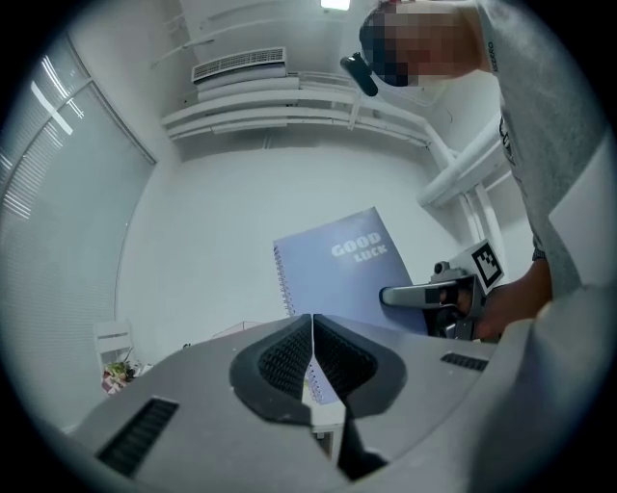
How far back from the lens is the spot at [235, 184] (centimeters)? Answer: 118.7 centimeters
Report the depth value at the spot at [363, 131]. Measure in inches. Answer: 57.3 inches
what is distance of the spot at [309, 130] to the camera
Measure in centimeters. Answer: 142.8 centimeters
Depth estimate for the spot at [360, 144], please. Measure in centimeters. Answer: 137.0 centimeters
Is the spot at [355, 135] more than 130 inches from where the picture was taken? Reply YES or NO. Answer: NO
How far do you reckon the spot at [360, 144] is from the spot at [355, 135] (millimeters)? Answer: 187 millimeters
